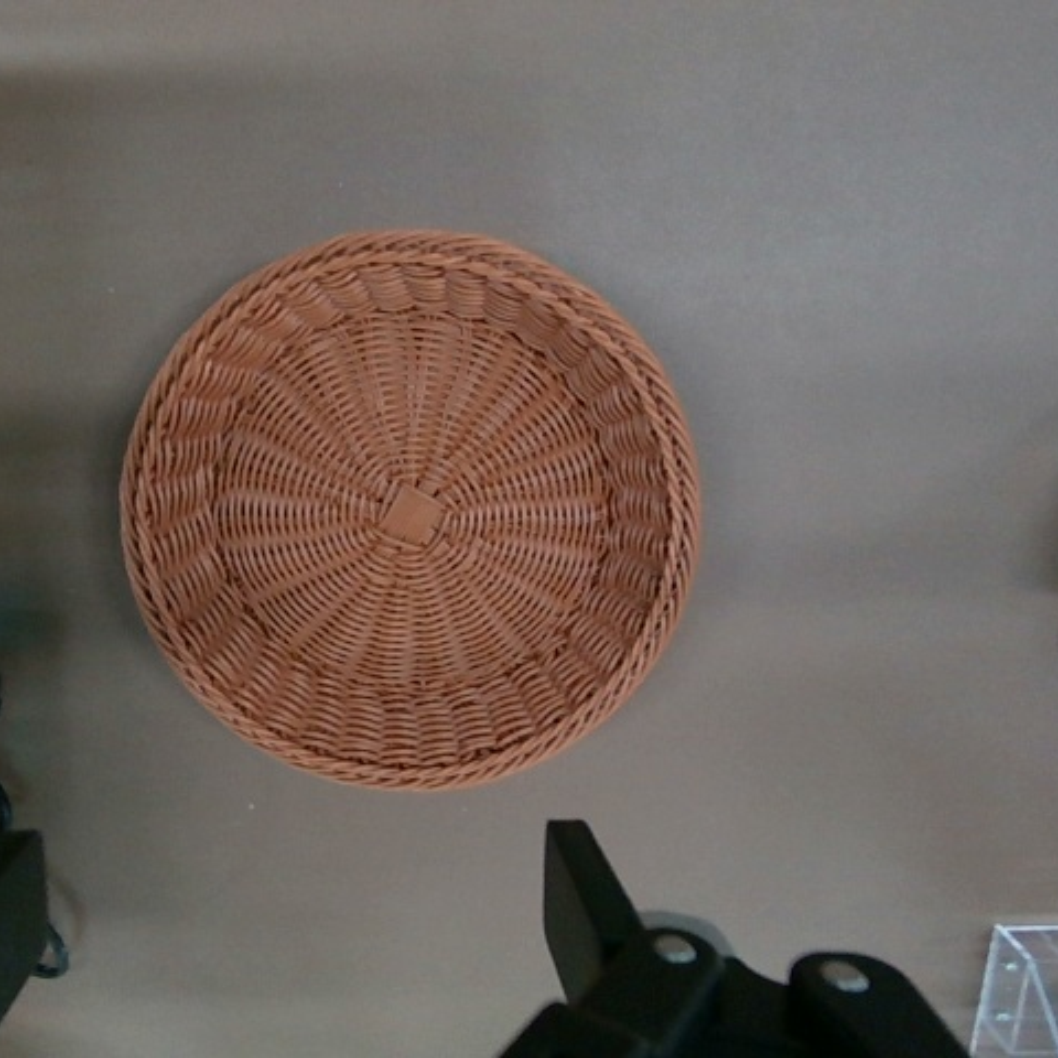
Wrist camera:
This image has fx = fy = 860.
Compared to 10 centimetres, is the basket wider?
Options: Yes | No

Yes

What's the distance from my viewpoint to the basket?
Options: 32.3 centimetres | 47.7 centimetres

47.7 centimetres

